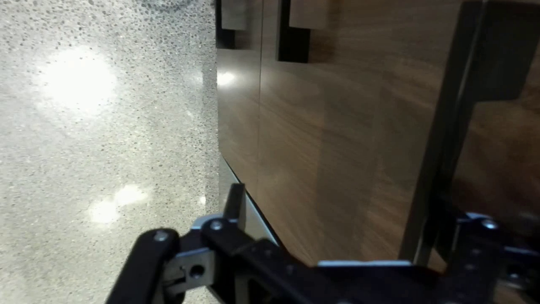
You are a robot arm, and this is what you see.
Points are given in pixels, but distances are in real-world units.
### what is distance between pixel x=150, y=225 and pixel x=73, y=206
197 millimetres.

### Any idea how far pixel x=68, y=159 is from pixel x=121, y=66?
256 millimetres.

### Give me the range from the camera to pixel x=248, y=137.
555 millimetres.

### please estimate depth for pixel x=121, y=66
709 millimetres.

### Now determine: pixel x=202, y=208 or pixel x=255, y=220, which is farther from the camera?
Pixel x=202, y=208.

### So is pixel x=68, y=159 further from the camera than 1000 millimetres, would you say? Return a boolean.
False

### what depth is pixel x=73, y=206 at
779 millimetres.

